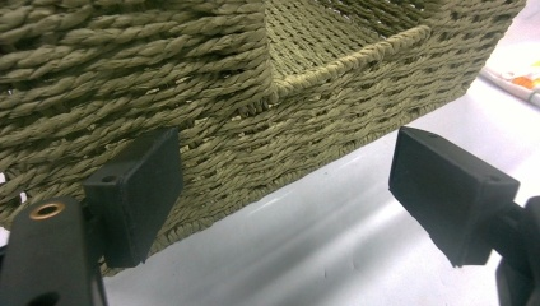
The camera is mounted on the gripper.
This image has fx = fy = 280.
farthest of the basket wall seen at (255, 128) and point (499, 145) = point (499, 145)
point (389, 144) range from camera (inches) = 6.9
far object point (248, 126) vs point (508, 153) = point (508, 153)
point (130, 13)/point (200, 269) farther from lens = point (200, 269)
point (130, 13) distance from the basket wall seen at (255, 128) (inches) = 2.4
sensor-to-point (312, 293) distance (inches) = 4.8
